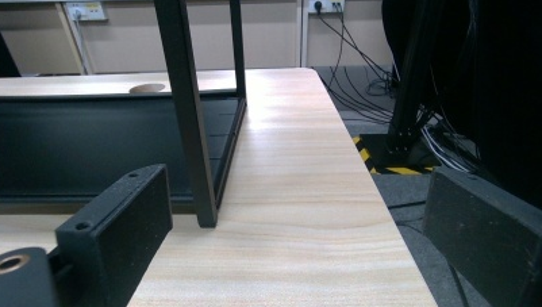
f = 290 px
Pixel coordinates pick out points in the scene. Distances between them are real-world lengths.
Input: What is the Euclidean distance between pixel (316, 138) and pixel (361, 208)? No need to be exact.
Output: Roughly 8 cm.
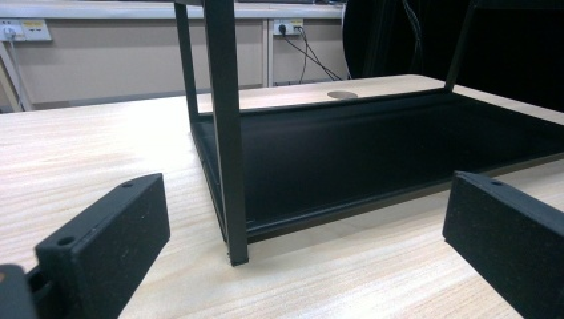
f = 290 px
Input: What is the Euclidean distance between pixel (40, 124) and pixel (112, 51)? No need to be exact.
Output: Roughly 107 cm.
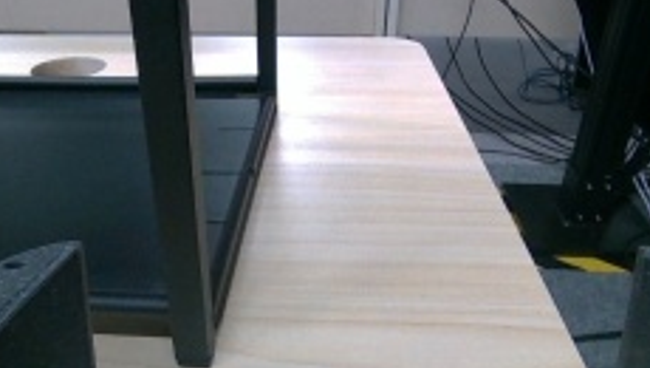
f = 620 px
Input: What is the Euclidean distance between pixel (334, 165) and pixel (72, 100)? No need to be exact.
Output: Roughly 12 cm.
